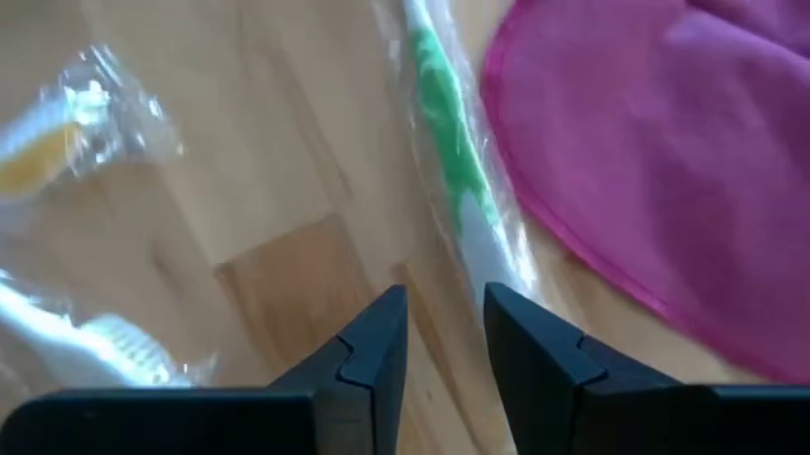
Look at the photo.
Operator: How much approach distance remains between the fingertips and the green-handled brush near (452,190) in m? Format: JSON
Robot: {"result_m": 0.023}
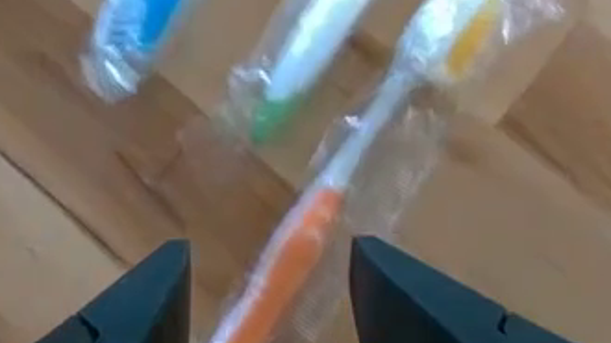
Operator: How much approach distance remains between the fingertips and the orange-handled toothbrush near (332,201) in m? Format: JSON
Robot: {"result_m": 0.037}
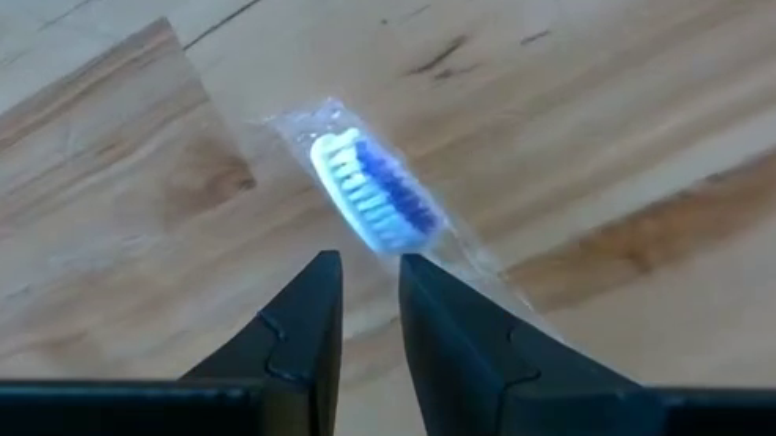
Operator: How much approach distance remains between the fingertips and the wrapped toothbrush near (373,197) in m? Format: JSON
Robot: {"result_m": 0.008}
